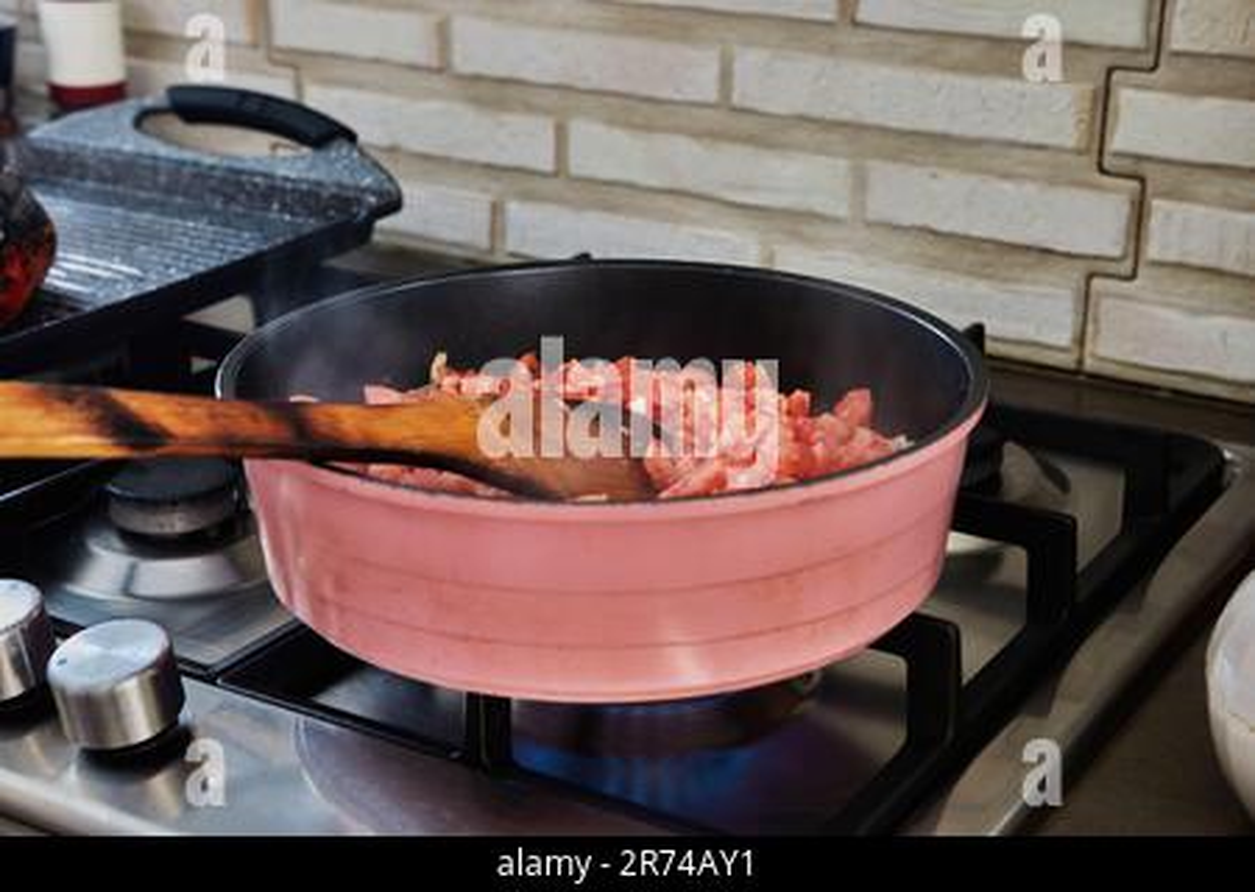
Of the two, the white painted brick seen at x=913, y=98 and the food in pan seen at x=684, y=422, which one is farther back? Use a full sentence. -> Ranking the white painted brick seen at x=913, y=98 and the food in pan seen at x=684, y=422 by depth, the farther comes out as the white painted brick.
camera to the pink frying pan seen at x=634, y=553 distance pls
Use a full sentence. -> The depth of the pink frying pan seen at x=634, y=553 is 92.8 centimeters.
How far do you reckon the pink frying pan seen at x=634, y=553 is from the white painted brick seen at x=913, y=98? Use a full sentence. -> The white painted brick seen at x=913, y=98 lies at a distance from the pink frying pan seen at x=634, y=553 of about 47.0 centimeters.
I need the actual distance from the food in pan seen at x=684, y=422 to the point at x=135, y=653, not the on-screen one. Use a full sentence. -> Between the food in pan seen at x=684, y=422 and the point at x=135, y=653, the distance is 22.7 centimeters.
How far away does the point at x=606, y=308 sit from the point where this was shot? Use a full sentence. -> The depth at the point at x=606, y=308 is 117.7 centimeters.
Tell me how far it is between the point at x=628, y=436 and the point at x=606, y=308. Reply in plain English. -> Straight-line distance, the point at x=628, y=436 to the point at x=606, y=308: 13.5 centimeters.
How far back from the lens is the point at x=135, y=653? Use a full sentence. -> The camera is separated from the point at x=135, y=653 by 101.3 centimeters.
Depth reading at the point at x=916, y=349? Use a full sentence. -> The point at x=916, y=349 sits 110.5 centimeters from the camera.
